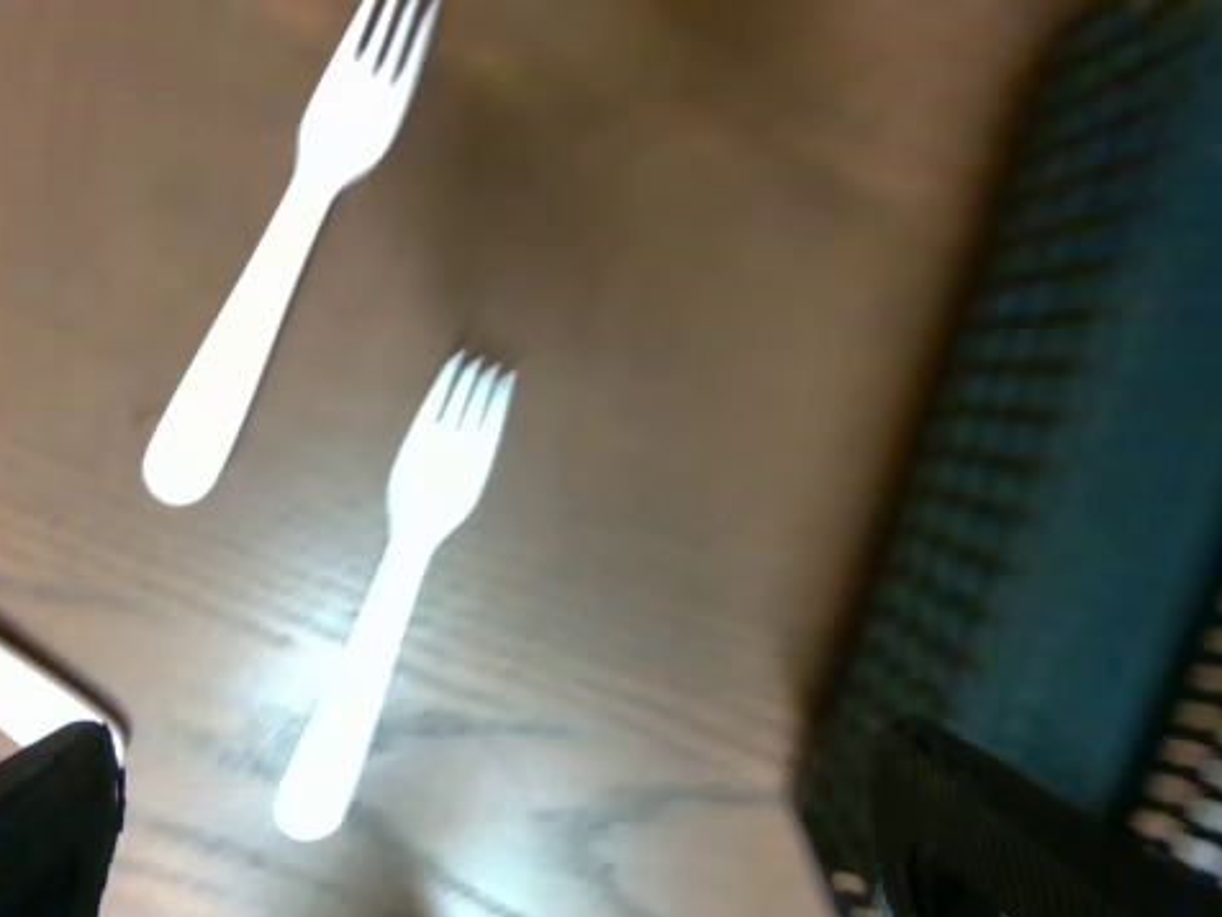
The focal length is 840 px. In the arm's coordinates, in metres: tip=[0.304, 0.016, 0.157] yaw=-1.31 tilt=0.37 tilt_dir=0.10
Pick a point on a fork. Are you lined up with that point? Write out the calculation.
Fork: pixel (445, 458)
Where the gripper would land: (475, 522)
Gap right in the picture ≈ -0.010 m
Gap up in the picture ≈ 0.020 m
Picture right, in the arm's axes = (cos(yaw), sin(yaw)) = (cos(-1.31), sin(-1.31)) = (0.258, -0.966)
Picture up, in the arm's axes = (-sin(yaw), cos(yaw)) = (0.966, 0.258)
Move = gap right × picture right + gap up × picture up = -0.010 × (0.258, -0.966) + 0.020 × (0.966, 0.258) = (0.017, 0.015) m
New position = tip + move = (0.304, 0.016) + (0.017, 0.015) = (0.321, 0.031) m
Distance to move = √(0.017² + 0.015²) = 0.023 m
Lined up (within 0.02 m)? 0.023 ≥ 0.02, so no
